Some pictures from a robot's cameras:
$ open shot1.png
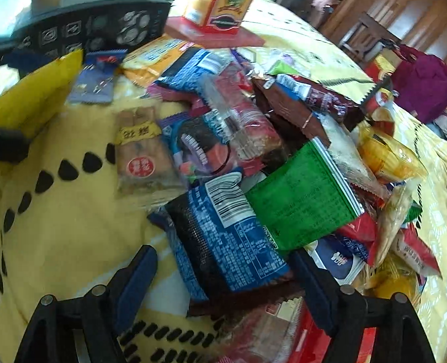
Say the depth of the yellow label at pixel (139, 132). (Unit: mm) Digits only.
128
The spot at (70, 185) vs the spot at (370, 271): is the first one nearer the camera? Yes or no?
yes
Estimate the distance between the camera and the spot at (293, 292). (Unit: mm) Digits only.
78
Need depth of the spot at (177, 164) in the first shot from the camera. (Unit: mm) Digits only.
123
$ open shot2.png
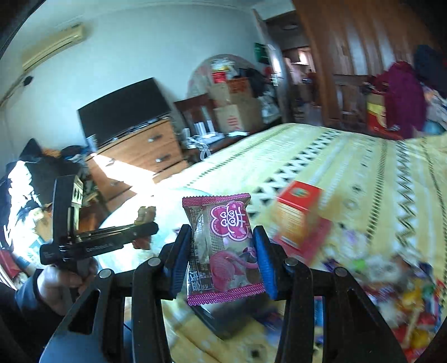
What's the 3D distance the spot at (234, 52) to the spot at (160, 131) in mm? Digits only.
1653
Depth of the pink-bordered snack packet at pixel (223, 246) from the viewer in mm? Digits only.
112
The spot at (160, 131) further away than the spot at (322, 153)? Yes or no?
yes
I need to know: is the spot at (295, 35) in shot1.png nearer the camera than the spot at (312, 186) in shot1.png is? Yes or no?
no
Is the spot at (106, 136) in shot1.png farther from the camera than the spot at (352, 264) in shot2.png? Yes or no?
no
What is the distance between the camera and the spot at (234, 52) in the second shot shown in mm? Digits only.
1851
